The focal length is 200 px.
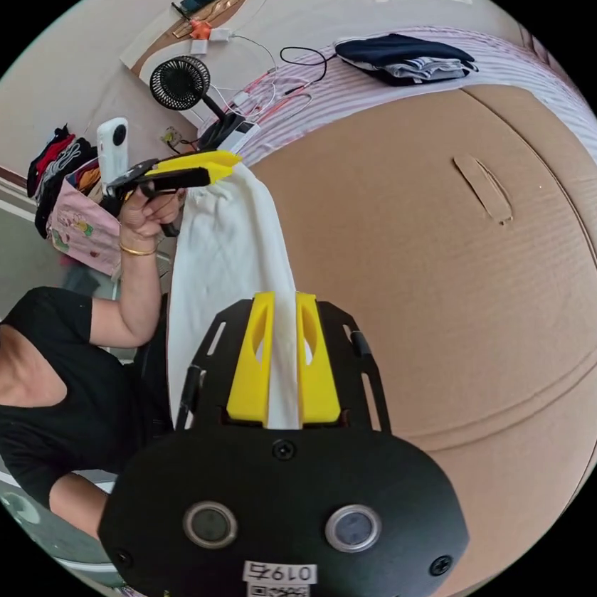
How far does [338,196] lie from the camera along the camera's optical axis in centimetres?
33.7

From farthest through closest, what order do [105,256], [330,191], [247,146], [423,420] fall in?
1. [105,256]
2. [247,146]
3. [330,191]
4. [423,420]

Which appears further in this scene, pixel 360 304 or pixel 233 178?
pixel 233 178

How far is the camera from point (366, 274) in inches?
11.11

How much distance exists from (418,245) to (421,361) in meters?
0.159

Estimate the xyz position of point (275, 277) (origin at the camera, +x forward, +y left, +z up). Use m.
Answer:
(0.325, 0.037, 0.034)

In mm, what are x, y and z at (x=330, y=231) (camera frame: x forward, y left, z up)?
(327, -55, 113)

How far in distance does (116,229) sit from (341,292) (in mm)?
1662

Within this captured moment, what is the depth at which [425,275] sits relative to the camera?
0.795ft

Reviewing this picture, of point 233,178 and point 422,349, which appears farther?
point 233,178

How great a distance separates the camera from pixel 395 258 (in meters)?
0.268

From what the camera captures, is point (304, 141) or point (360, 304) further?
point (304, 141)

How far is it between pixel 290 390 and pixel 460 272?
0.274 m

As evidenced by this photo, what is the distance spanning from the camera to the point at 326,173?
1.189 feet

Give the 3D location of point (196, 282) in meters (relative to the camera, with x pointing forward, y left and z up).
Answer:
(0.441, 0.246, 0.038)

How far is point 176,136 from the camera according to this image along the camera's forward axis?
105.5cm

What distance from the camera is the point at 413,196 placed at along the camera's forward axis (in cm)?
27.2

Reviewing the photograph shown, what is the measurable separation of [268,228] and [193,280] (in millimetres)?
237

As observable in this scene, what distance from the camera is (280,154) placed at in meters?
0.449

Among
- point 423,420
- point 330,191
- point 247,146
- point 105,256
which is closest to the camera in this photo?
point 423,420

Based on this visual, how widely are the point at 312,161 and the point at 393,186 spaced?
20.0cm

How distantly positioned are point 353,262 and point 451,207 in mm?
184

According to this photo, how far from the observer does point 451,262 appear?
228 millimetres
